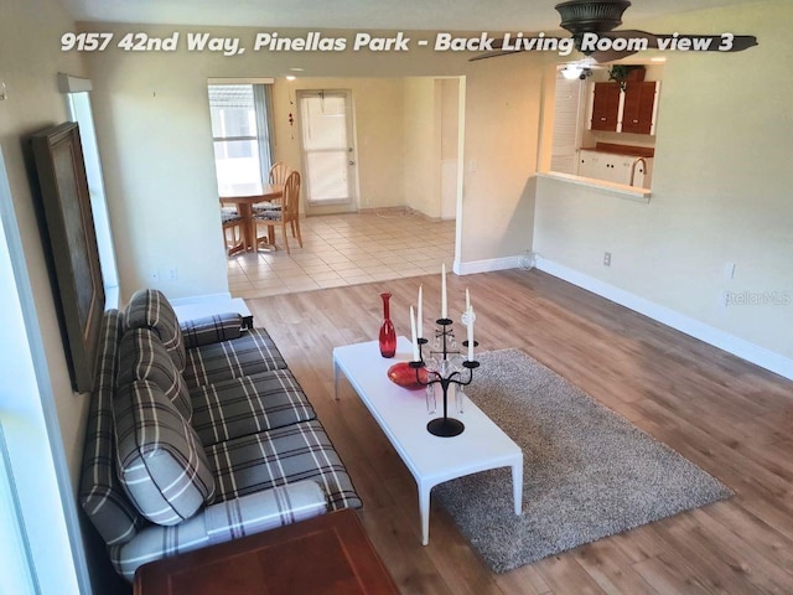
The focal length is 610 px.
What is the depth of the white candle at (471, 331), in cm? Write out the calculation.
Endpoints: (471, 308), (470, 361)
Real size ≈ 20.9 cm
Size in the image = √((471 - 470)² + (361 - 308)²) = 53 px
Depth = focal length × real size / size in the image = 610 × 20.9 / 53 = 240.5 cm
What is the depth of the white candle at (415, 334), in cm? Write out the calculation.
Endpoints: (412, 306), (416, 362)
Real size ≈ 25.1 cm
Size in the image = √((416 - 412)² + (362 - 306)²) = 56 px
Depth = focal length × real size / size in the image = 610 × 25.1 / 56 = 273.4 cm
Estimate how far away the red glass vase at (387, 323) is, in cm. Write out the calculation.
Endpoints: (384, 292), (388, 358)
Real size ≈ 35.5 cm
Size in the image = √((388 - 384)² + (358 - 292)²) = 66 px
Depth = focal length × real size / size in the image = 610 × 35.5 / 66 = 328.1 cm
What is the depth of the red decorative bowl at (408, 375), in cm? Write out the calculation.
Endpoints: (388, 368), (427, 382)
Real size ≈ 20.1 cm
Size in the image = √((427 - 388)² + (382 - 368)²) = 41 px
Depth = focal length × real size / size in the image = 610 × 20.1 / 41 = 299.0 cm
